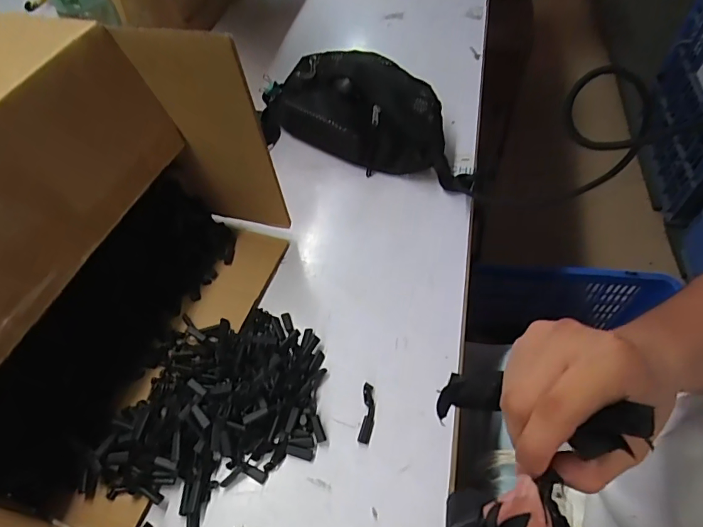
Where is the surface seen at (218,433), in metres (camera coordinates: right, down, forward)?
(-0.115, 0.147, 0.390)

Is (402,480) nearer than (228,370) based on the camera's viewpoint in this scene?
Yes

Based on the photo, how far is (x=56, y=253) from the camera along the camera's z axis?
1.158 ft

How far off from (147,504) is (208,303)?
0.647 ft

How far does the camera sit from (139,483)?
0.39m

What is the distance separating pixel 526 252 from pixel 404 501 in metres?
1.62

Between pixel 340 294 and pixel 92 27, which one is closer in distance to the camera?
pixel 92 27

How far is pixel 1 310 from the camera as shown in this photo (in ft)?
1.05

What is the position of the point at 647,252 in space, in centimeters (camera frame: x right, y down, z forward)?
(116.2, -4.3, 176.1)

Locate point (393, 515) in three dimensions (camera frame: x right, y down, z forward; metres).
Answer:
(0.034, 0.205, 0.366)

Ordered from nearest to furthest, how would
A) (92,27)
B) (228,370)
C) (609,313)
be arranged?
(92,27), (228,370), (609,313)

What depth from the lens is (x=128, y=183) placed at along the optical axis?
0.41 meters

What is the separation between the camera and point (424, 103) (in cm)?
57.4

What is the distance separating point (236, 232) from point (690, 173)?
152.0 centimetres

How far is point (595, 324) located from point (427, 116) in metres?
0.88

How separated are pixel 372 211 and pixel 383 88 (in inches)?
6.42

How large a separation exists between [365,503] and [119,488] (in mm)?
212

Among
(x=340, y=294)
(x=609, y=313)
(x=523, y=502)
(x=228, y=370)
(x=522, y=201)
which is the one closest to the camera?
(x=523, y=502)

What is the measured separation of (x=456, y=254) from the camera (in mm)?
516

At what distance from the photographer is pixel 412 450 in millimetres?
395

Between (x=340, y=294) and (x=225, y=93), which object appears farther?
(x=340, y=294)

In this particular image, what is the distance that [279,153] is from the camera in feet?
2.10

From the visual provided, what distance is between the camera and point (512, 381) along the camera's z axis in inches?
9.10
